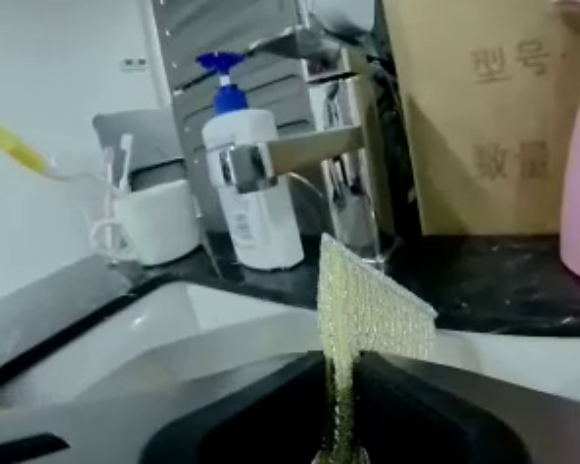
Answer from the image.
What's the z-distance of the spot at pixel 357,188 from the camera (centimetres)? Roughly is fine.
22
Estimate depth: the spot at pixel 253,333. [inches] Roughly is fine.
9
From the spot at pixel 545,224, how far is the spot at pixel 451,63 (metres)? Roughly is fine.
0.15
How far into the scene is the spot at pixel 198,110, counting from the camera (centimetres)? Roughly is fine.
75
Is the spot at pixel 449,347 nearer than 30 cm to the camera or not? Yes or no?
Yes
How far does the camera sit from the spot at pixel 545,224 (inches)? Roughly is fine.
7
